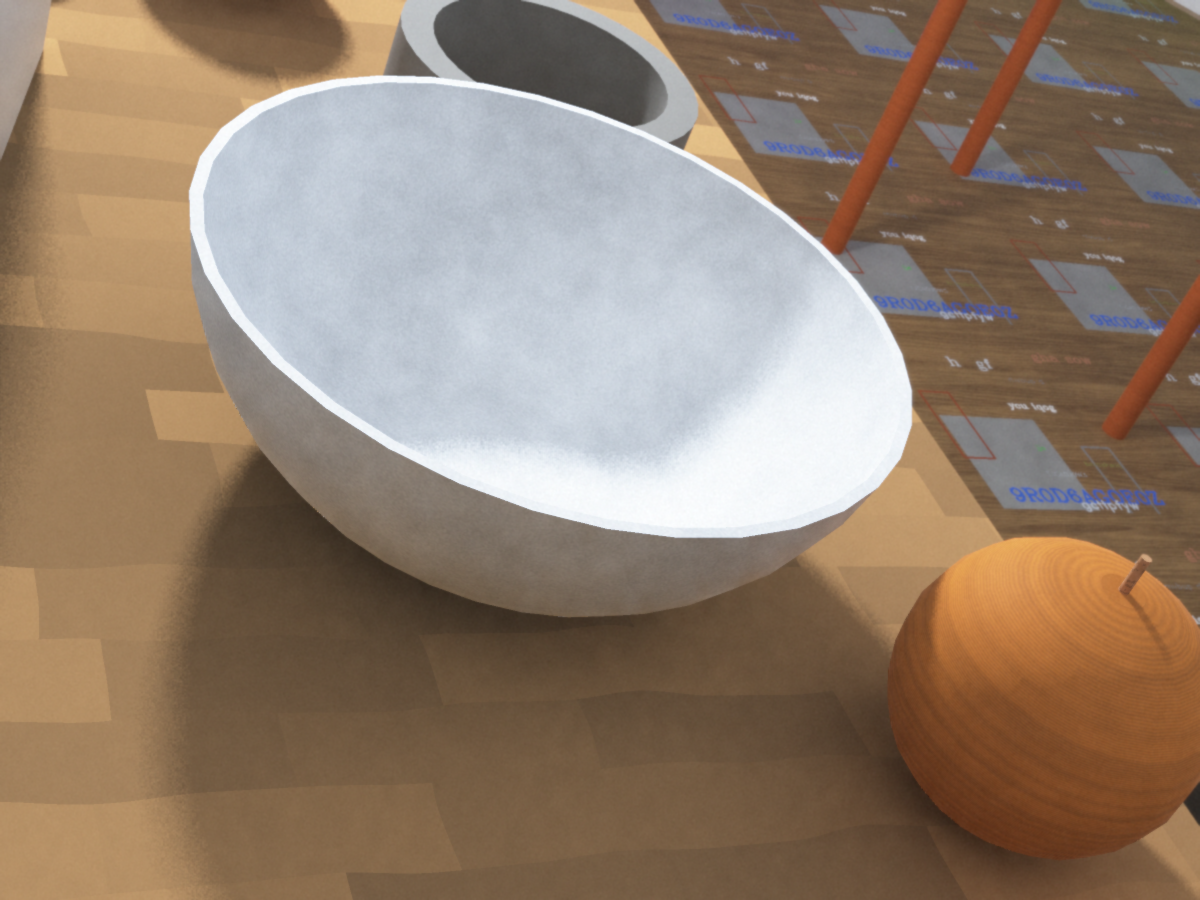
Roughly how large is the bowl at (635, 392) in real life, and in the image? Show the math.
Actual size ≈ 16.1 cm
Edge pixels: (190, 231), (881, 482)
Size in the image = √((881 − 190)² + (482 − 231)²) = 735 px
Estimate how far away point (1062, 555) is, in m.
0.40
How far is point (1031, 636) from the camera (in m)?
0.38
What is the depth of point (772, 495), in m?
0.45
